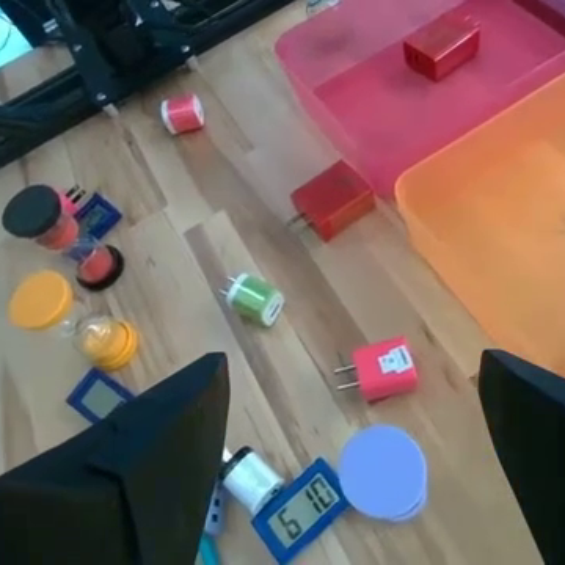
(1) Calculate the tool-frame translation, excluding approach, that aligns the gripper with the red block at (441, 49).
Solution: 10.6 centimetres right, then 9.3 centimetres up
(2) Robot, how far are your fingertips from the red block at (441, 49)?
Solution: 44.1 centimetres
